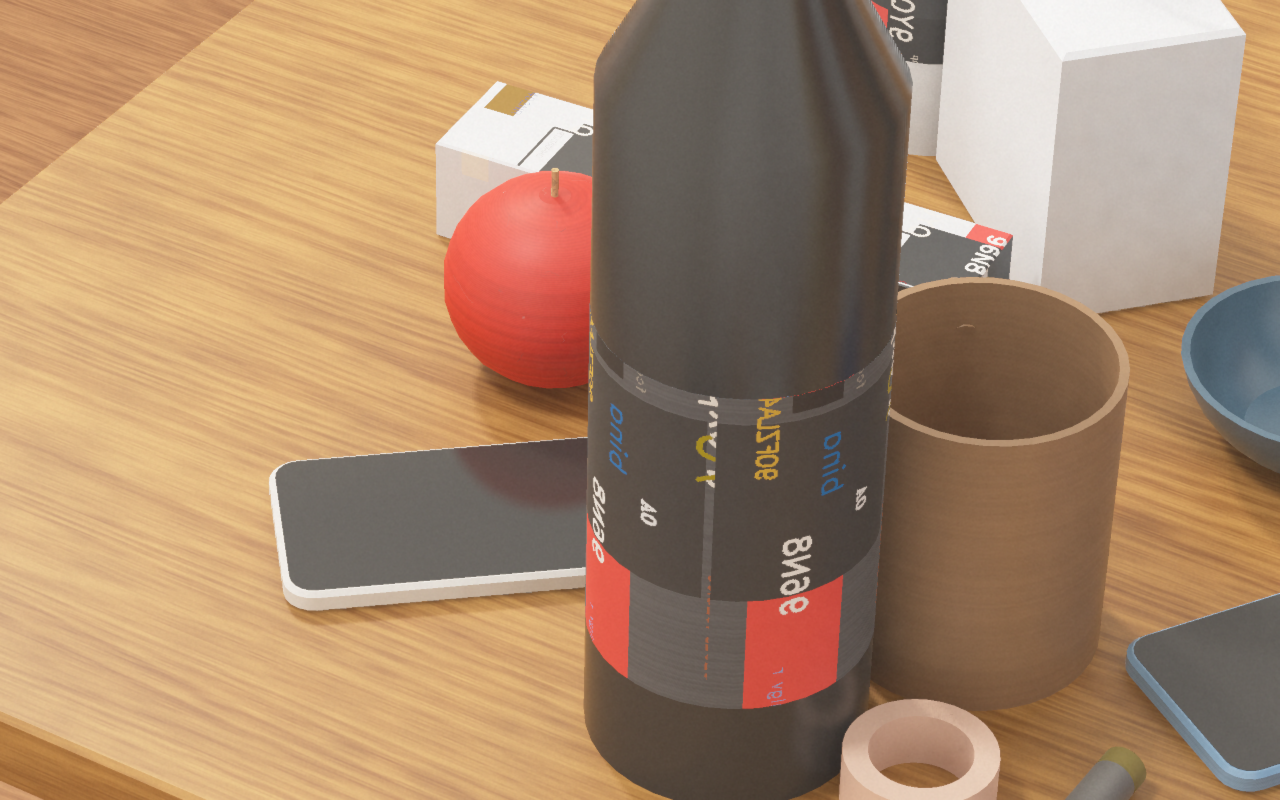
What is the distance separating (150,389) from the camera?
141.2 centimetres

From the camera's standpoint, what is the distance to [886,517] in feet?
4.131

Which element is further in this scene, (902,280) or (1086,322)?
(902,280)

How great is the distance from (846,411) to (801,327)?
39mm

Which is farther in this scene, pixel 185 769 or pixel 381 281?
pixel 381 281

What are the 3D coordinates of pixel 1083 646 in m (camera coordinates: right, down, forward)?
(0.138, 0.077, 1.297)

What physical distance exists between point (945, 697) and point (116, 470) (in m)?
0.290

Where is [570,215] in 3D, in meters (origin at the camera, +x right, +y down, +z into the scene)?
(-0.023, -0.061, 1.380)

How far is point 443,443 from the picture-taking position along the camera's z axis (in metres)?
1.391

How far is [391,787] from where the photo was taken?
49.49 inches

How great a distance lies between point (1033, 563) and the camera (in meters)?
1.257

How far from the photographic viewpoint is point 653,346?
3.800 feet

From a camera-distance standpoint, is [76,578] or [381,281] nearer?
[76,578]

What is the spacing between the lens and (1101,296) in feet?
4.757

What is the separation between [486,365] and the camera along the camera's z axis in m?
1.403

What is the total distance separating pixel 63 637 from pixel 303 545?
3.25 inches

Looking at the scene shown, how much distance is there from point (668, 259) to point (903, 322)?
0.564 ft

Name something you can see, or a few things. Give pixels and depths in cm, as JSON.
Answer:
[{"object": "mug", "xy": [996, 510], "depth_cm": 124.1}]
